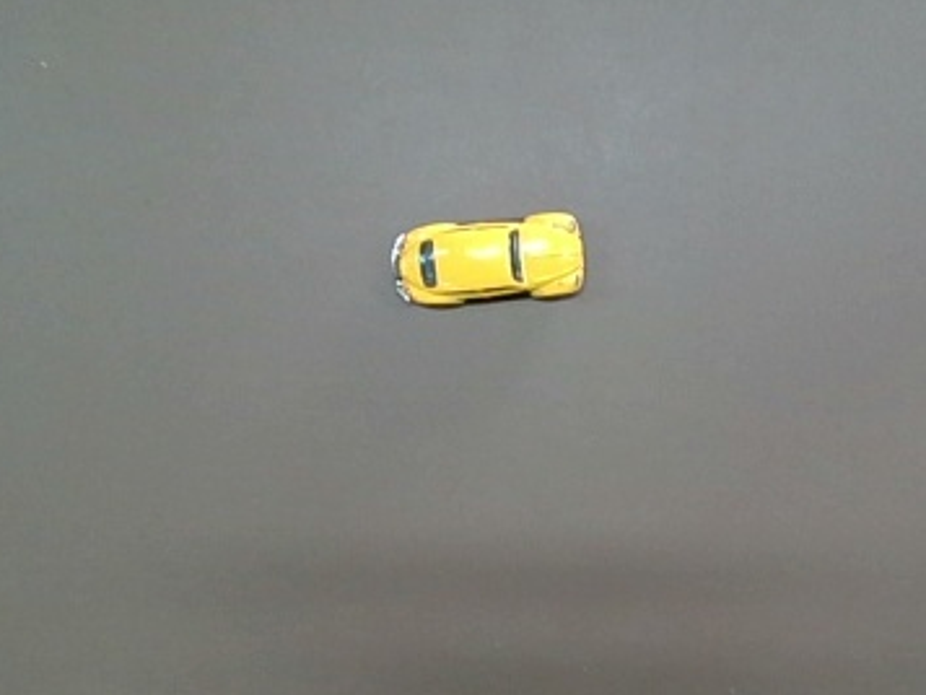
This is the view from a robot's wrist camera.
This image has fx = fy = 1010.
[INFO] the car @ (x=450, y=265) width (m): 0.04
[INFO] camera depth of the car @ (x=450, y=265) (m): 0.58
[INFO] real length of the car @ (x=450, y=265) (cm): 11
